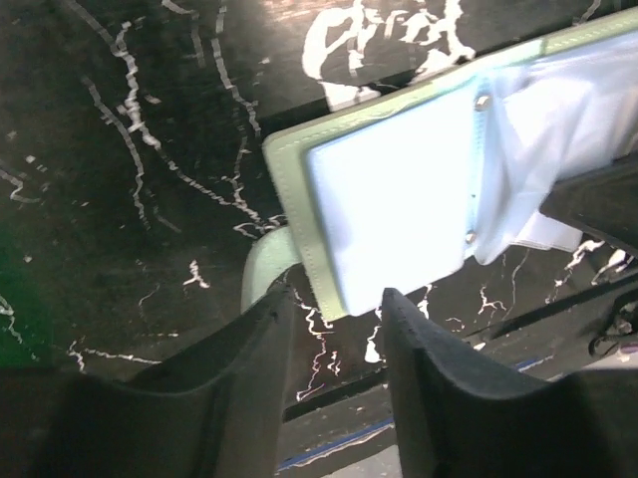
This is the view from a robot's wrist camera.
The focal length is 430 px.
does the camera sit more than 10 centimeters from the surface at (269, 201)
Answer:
yes
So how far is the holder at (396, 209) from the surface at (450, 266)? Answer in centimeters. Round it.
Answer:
Best guess: 5 centimeters.
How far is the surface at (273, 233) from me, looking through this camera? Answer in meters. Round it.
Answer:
The depth is 0.16 meters.
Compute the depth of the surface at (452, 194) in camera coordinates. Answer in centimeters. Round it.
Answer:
17 centimeters, roughly.
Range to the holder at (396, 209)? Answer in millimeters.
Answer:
About 168 millimeters.
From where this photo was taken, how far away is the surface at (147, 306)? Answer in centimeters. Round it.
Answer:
Roughly 17 centimeters from the viewpoint.
